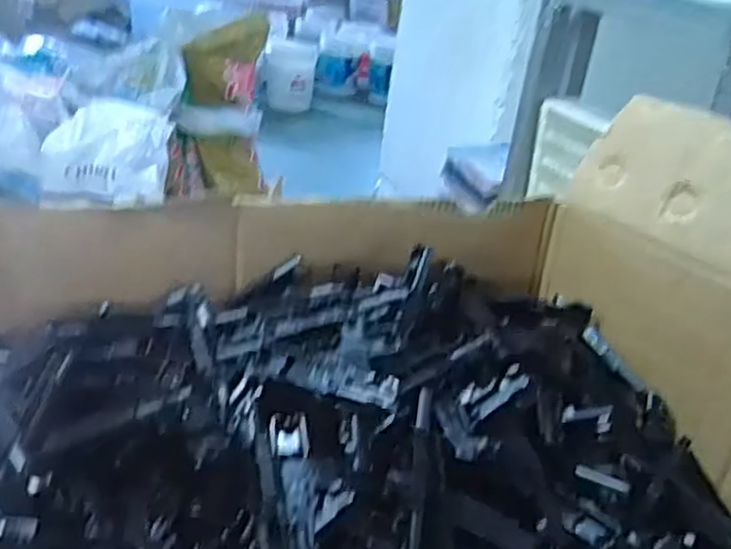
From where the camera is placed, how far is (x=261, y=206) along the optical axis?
2.074 feet

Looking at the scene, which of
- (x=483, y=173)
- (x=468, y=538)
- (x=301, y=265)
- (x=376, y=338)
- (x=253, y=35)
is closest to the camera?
(x=468, y=538)

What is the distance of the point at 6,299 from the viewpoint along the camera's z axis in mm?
575

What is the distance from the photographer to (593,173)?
27.09 inches

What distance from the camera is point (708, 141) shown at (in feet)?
2.009

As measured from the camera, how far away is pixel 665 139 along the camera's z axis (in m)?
0.644

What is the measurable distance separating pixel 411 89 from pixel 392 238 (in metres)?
1.174

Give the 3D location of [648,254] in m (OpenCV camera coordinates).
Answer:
(0.242, -0.017, 0.647)

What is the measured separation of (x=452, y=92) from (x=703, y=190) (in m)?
1.045

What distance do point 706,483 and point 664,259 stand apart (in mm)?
183

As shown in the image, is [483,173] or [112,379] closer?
[112,379]

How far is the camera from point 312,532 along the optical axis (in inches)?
19.49

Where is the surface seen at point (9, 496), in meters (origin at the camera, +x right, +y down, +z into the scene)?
(-0.230, 0.143, 0.484)

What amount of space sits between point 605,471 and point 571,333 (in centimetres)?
14.6

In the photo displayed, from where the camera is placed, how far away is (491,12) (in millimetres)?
1440

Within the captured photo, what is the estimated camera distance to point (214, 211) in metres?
0.623

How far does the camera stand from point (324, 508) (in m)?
0.517

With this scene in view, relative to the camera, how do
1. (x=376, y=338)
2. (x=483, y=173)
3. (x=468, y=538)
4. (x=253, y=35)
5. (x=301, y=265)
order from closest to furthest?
1. (x=468, y=538)
2. (x=376, y=338)
3. (x=301, y=265)
4. (x=483, y=173)
5. (x=253, y=35)

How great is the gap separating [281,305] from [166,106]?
1.749 m

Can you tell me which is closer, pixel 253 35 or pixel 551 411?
pixel 551 411

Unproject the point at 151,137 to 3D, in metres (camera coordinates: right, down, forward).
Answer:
(-0.547, -0.349, 1.905)

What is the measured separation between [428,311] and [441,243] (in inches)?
4.11
